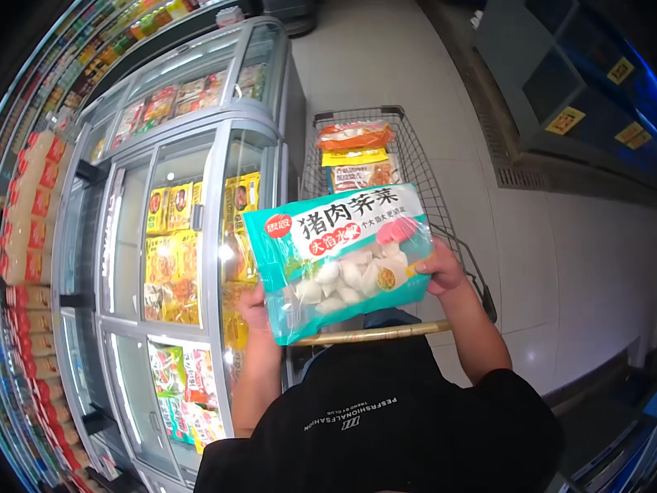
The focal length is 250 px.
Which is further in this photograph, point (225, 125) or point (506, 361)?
point (225, 125)

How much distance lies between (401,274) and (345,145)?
0.651 metres

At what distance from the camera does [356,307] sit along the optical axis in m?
0.365

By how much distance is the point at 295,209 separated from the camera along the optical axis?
38.6 cm

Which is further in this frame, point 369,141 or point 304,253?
point 369,141

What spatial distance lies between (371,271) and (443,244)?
0.125 m

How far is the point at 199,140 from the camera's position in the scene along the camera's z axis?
0.774m

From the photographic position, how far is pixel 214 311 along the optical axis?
2.092ft

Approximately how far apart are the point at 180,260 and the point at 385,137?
38.32 inches

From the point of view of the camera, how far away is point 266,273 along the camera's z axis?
36.8 centimetres

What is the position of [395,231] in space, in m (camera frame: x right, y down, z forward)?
(0.099, -0.022, 0.364)

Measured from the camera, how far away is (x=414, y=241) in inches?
14.38

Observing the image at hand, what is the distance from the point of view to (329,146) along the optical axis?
862 mm

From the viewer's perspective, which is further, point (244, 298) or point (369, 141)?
point (369, 141)

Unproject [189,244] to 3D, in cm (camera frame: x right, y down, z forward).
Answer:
(-59.7, -1.1, 96.5)

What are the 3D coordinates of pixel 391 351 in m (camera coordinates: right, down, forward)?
(0.144, 0.242, 0.535)

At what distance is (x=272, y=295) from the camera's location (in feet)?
1.188

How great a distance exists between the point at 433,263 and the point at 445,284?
0.060 m

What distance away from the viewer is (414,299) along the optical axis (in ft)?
1.244

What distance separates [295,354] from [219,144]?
1454mm

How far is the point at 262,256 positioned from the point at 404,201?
23.4cm
